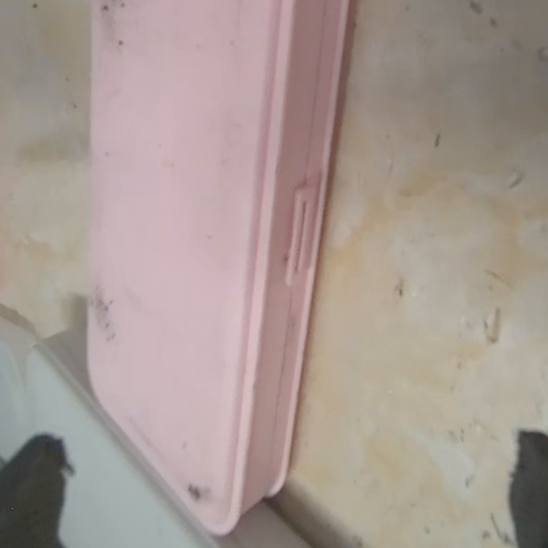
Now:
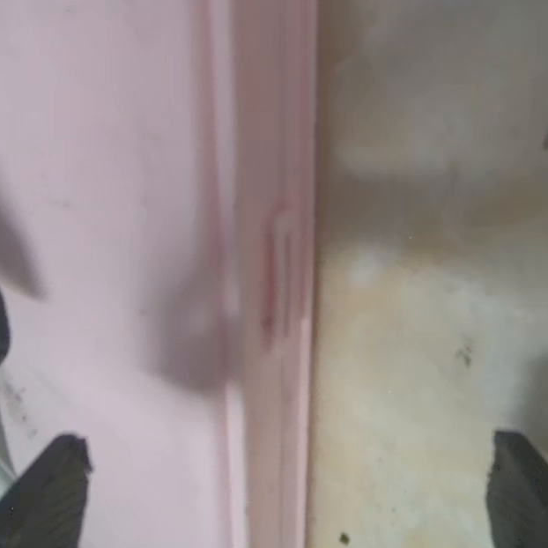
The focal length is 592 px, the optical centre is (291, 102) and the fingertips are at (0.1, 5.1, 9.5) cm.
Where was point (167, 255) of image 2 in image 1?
[231, 198]
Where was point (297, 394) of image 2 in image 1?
[299, 323]
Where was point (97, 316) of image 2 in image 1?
[177, 242]
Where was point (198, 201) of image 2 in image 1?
[256, 164]
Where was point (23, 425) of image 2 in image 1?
[105, 331]
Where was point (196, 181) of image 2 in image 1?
[256, 152]
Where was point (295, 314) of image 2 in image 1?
[304, 261]
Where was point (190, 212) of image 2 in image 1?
[250, 171]
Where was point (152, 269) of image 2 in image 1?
[219, 207]
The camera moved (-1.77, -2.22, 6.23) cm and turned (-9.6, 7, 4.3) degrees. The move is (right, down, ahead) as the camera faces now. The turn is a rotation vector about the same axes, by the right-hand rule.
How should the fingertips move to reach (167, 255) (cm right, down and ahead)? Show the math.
Match in image 1: (231, 198)
Lens distortion: small
With the camera's turn undone = (231, 198) rotated by (9.6, -7, -4.3) degrees = (162, 106)
Disparity in y = 106 − 255 = -149 px
Pixels from centre = 106 − 102 = 4 px
Depth = (focal length × move down − pixels from centre × move ahead) / disparity = (592 × (-2.22) − 4 × 6.23) / (-149) = (-1314.24 − 24.92) / (-149) = -1339.16 / (-149) = 9.0 cm
Right of the camera ≈ -1.9 cm
Down from the camera ≈ 2.1 cm
Offset = (right, down, depth) − fingertips = (-1.9, 2.1, 9.0) − (0.1, 5.1, 9.5) = (-2.0, -3.0, -0.5) cm
If I closed now, would that point be between the fingertips? no
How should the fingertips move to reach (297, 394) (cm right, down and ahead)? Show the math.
Match in image 1: (299, 323)
Lens distortion: small
With the camera's turn undone = (299, 323) rotated by (9.6, -7, -4.3) degrees = (240, 218)
Disparity in y = 218 − 394 = -176 px
Pixels from centre = 218 − 102 = 116 px
Depth = (focal length × move down − pixels from centre × move ahead) / disparity = (592 × (-2.22) − 116 × 6.23) / (-176) = (-1314.24 − 722.68) / (-176) = -2036.92 / (-176) = 11.6 cm
Right of the camera ≈ 0.1 cm
Down from the camera ≈ 5.3 cm
Offset = (right, down, depth) − fingertips = (0.1, 5.3, 11.6) − (0.1, 5.1, 9.5) = (0.0, 0.2, 2.1) cm
If I closed now, would that point be between the fingertips? no
